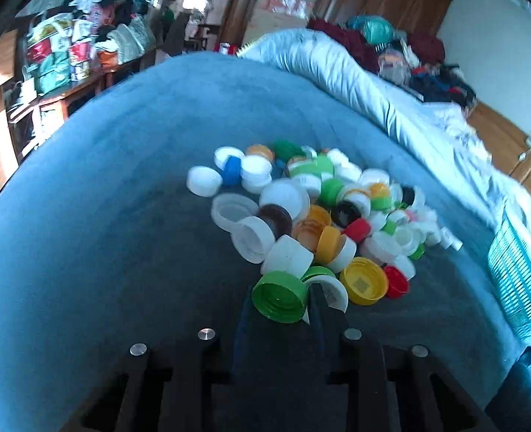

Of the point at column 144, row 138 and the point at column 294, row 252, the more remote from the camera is the point at column 144, row 138.
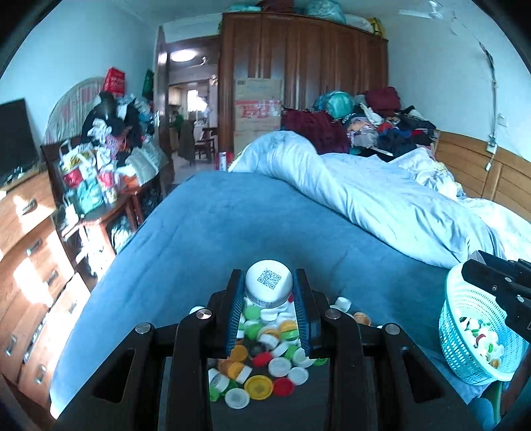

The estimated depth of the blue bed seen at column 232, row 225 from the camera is sixty-seven centimetres.
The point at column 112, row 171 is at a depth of one hundred seven centimetres.
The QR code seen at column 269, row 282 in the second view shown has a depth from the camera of eleven centimetres.
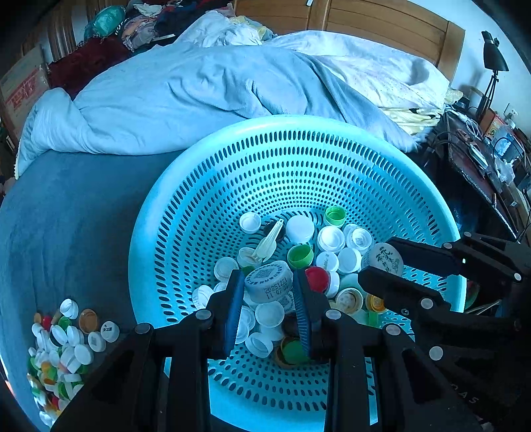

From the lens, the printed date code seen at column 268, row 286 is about eleven centimetres away.
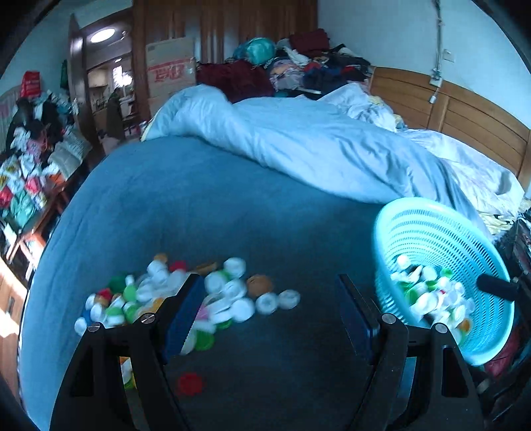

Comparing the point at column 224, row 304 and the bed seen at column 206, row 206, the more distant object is the bed seen at column 206, row 206.
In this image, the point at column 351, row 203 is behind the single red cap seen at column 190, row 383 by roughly thirty-four centimetres.
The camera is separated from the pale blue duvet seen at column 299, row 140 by sixty-six centimetres.
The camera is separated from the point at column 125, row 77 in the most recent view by two hundred forty-eight centimetres.
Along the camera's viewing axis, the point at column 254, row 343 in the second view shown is twenty-eight centimetres out.
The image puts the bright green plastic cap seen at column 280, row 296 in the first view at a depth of twelve centimetres.
